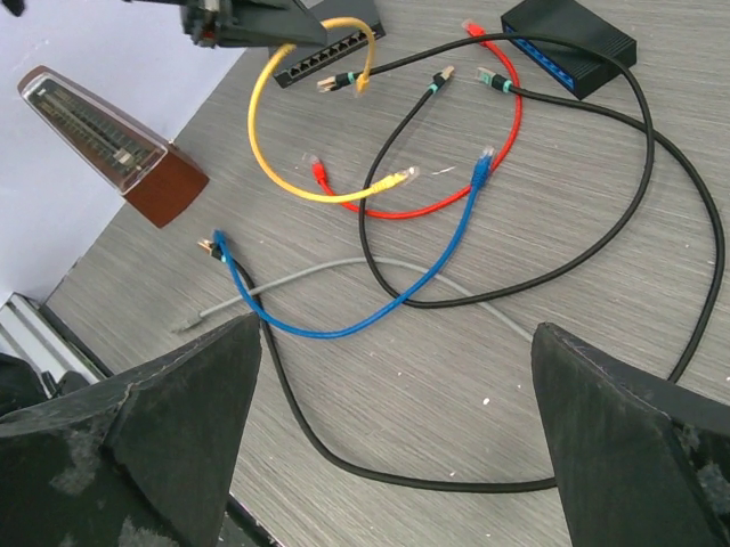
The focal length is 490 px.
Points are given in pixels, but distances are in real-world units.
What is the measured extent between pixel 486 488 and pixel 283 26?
1.216 feet

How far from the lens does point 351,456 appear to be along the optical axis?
1.386 ft

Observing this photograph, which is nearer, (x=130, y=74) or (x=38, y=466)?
(x=38, y=466)

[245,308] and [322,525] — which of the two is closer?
[322,525]

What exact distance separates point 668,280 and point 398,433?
251mm

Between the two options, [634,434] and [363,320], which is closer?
[634,434]

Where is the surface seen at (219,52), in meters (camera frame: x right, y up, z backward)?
(-0.222, 0.340, -0.775)

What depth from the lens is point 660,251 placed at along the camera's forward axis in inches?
15.12

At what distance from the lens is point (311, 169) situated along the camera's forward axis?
0.594 metres

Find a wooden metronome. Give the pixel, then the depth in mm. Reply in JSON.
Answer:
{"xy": [102, 143], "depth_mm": 579}

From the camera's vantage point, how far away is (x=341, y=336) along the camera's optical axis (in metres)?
0.477

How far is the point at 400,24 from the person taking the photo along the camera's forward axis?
0.642 metres

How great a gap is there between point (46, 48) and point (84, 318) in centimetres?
34.5

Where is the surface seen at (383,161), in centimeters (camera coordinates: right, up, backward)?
(2.2, 12.5, -55.2)

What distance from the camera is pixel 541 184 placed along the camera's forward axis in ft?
1.498

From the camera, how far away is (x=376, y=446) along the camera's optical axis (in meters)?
0.417

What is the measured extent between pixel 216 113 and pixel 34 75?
23.4 cm

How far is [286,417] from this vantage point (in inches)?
18.31
